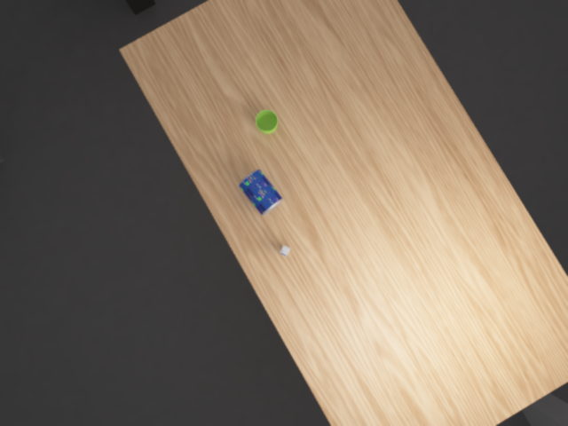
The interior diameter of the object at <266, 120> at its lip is 2.3 inches.
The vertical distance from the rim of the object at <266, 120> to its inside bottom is 1.3 inches.
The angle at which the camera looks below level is 86 degrees.
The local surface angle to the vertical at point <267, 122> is 90 degrees.
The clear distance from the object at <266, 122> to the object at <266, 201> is 4.2 inches.
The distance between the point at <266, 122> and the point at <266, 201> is 9.5 inches.
